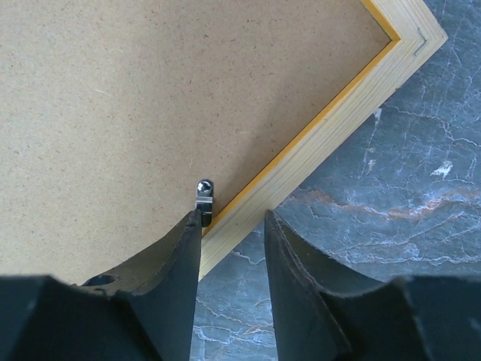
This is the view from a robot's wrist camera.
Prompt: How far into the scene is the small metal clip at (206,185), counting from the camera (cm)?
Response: 15.8 centimeters

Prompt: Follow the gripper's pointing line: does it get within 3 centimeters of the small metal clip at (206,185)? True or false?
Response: true

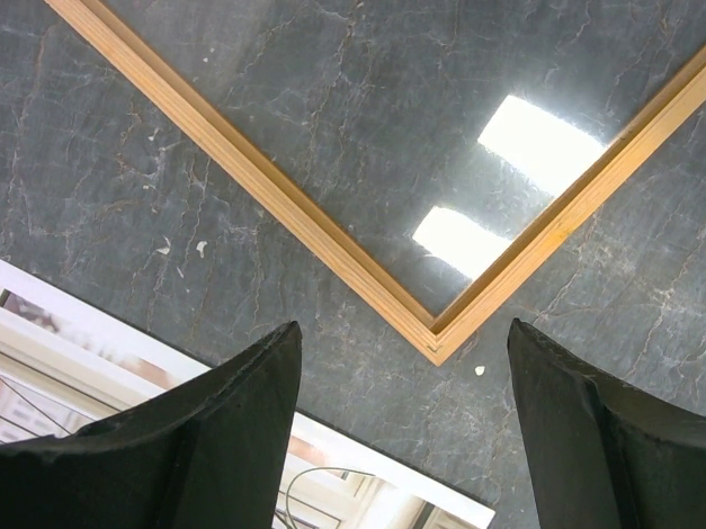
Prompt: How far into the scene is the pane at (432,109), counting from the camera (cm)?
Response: 30.8 centimeters

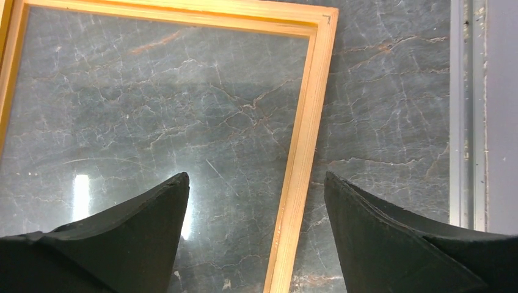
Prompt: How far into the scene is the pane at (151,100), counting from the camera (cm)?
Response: 25.4 centimeters

